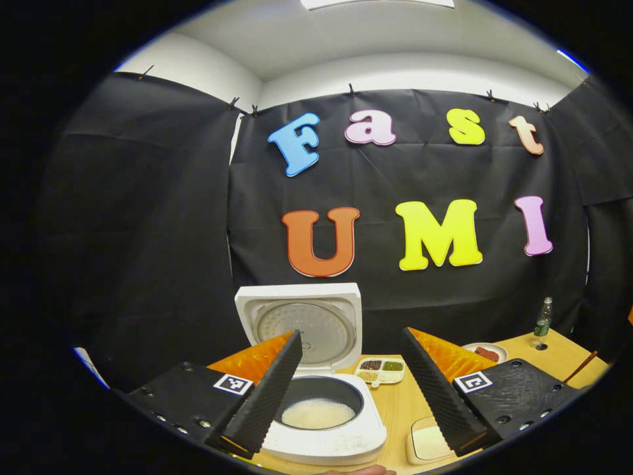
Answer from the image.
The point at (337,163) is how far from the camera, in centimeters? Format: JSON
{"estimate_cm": 82.7}
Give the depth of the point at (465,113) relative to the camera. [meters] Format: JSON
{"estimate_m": 0.605}
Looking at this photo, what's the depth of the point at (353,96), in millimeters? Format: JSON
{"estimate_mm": 827}
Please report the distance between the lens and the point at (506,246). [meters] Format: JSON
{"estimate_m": 0.544}
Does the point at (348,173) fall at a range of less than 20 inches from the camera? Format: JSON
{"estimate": false}
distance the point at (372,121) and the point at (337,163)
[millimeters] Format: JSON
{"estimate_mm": 285}
